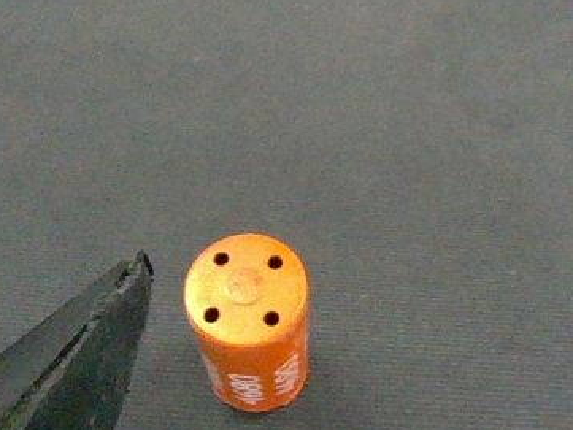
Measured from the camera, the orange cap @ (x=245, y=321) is 0.222 meters away.
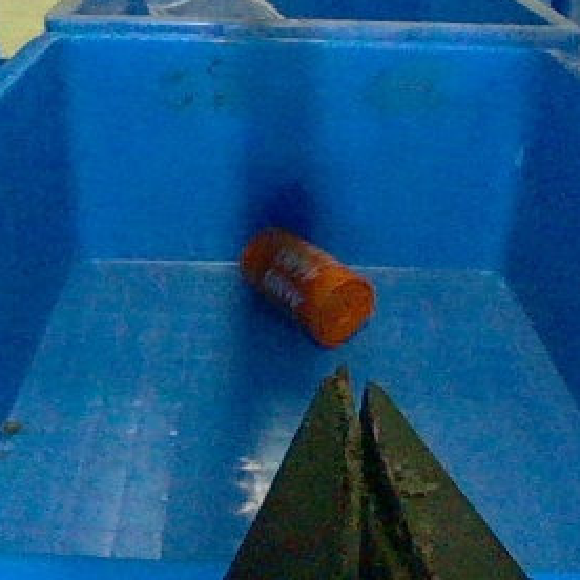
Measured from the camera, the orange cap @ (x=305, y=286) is 0.496 meters away.
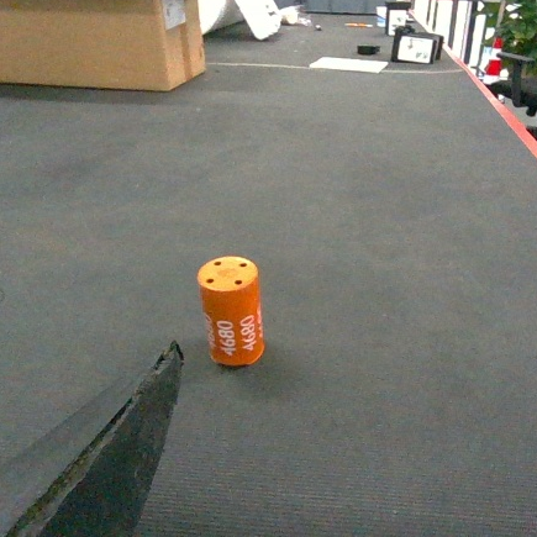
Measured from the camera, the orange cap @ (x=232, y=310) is 0.365 meters away.
